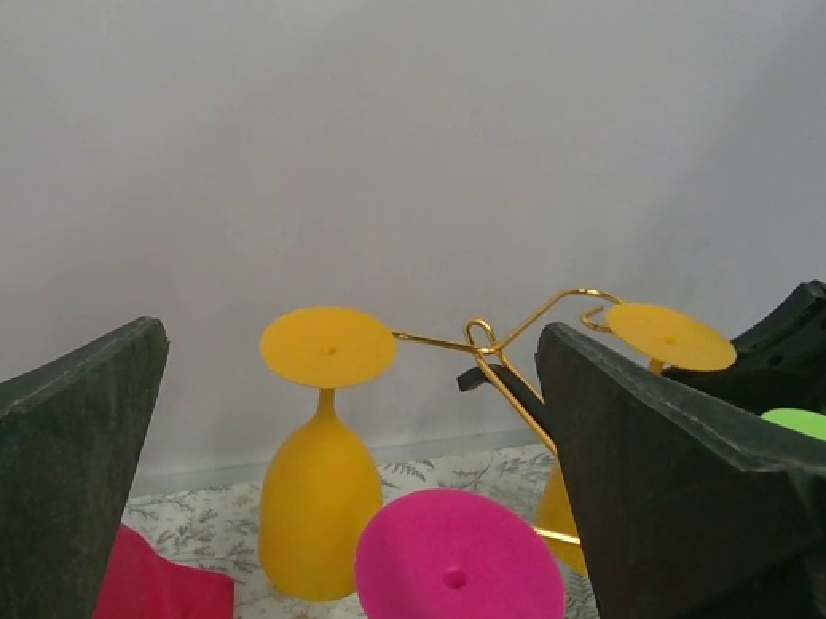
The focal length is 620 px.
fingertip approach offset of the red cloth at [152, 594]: 0.8 in
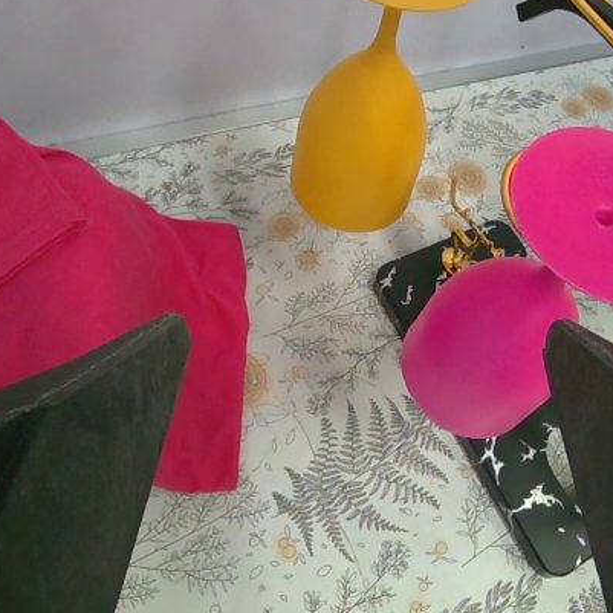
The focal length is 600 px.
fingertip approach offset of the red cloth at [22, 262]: 5.2 in
